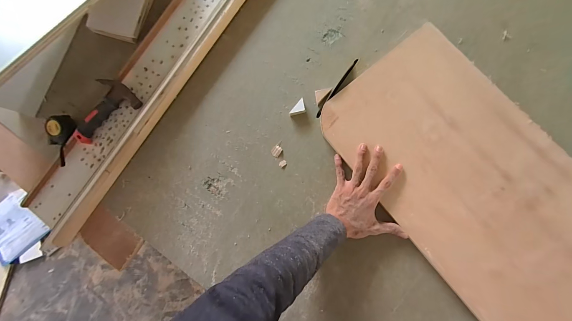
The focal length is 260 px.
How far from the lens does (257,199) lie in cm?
56.1

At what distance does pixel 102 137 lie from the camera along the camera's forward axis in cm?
58.8

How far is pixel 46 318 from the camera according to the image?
4.546 feet

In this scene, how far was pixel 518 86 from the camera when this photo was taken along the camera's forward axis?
0.530 meters

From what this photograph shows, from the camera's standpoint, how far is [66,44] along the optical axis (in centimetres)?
62.3

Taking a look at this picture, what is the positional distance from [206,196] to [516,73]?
70.6 centimetres

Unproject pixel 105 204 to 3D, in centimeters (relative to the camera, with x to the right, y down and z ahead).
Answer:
(-41.3, 10.2, 59.0)

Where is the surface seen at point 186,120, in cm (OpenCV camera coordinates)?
(-23.0, -9.3, 59.6)

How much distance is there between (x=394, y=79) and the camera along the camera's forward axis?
53.1 cm

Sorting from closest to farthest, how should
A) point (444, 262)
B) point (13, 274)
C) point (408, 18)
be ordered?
point (444, 262)
point (408, 18)
point (13, 274)

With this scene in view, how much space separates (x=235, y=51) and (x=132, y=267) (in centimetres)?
126.6

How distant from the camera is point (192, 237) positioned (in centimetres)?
56.1

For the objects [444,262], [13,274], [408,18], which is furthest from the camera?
[13,274]

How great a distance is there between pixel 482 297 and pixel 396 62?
1.565 feet

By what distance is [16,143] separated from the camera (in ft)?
2.040

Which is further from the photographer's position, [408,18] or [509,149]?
[408,18]

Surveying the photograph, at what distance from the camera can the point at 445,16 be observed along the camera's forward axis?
56.3cm

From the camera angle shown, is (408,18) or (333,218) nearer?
(333,218)

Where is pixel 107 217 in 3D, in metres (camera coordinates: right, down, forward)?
(-0.405, 0.129, 0.584)

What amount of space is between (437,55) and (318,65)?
0.242 m

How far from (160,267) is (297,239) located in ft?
3.884

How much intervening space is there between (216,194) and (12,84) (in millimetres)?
475

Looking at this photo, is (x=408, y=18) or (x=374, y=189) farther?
(x=408, y=18)
